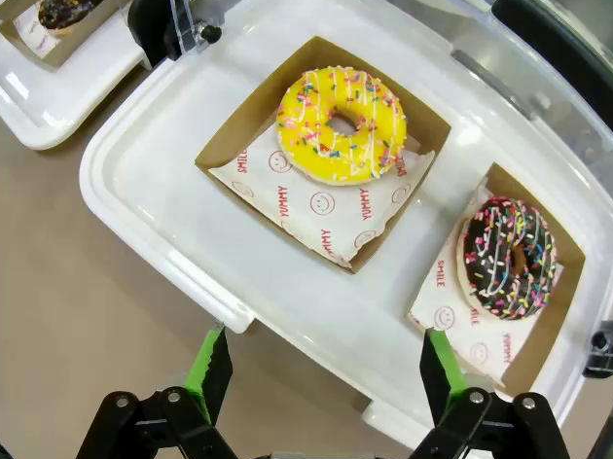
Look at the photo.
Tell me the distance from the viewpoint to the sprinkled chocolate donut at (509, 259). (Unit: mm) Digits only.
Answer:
225
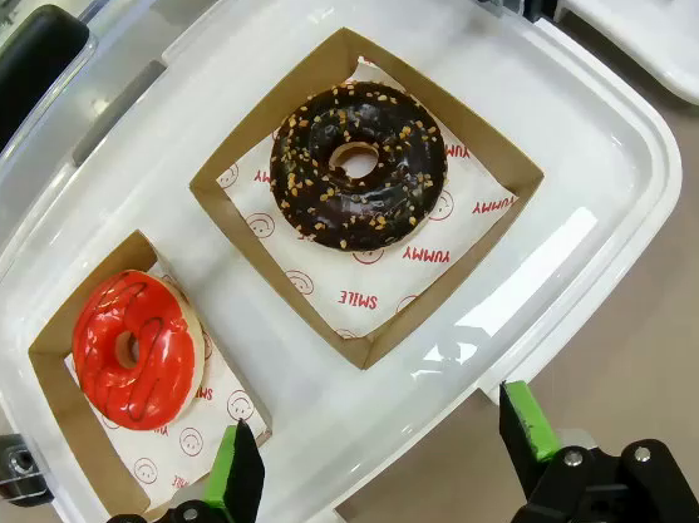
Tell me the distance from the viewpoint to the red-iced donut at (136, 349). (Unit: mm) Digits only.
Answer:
241
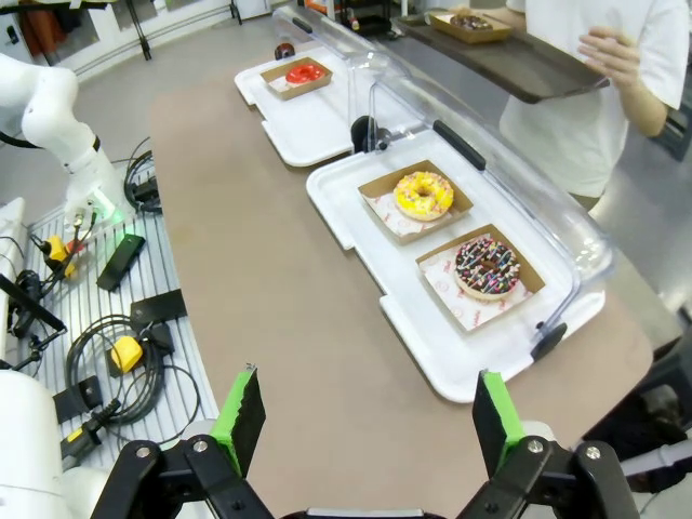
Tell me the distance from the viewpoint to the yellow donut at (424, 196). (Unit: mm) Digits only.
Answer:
620
